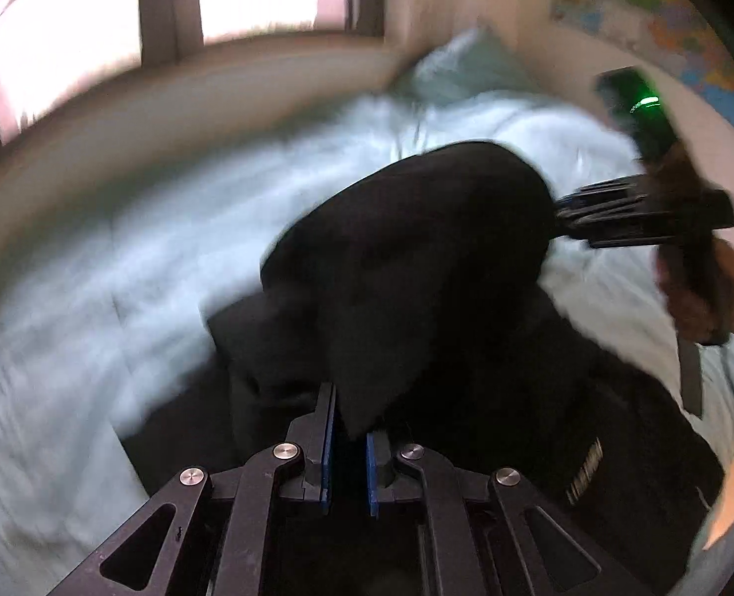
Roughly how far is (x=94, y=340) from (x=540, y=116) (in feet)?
2.828

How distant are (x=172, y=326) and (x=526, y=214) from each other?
1.054 feet

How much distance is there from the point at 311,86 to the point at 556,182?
0.561 metres

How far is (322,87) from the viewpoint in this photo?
0.601m

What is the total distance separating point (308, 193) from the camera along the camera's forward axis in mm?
445

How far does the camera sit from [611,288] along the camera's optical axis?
343mm

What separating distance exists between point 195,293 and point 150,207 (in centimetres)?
24.9

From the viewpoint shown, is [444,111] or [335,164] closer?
[335,164]

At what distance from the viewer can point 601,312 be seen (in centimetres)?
31.9

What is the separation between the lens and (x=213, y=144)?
52.5 cm

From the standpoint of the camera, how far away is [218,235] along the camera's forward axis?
1.231ft

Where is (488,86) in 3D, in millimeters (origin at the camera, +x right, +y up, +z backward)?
(309, 529, -587)

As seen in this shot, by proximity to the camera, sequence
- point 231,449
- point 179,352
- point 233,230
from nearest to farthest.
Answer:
1. point 231,449
2. point 179,352
3. point 233,230

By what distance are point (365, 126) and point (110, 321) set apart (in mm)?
581

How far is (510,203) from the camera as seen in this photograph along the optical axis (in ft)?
0.436

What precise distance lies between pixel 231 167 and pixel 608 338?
2.118 ft

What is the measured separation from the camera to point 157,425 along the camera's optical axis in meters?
0.200

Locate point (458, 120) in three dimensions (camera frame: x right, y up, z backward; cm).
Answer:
(21.1, 40.6, -59.4)

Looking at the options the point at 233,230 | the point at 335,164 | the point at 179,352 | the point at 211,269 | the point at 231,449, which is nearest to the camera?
the point at 231,449

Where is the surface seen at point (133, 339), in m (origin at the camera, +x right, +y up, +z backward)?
(-0.249, -0.041, -0.255)

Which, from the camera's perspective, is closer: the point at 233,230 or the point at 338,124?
the point at 233,230

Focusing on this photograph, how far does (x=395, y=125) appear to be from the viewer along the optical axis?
606 millimetres
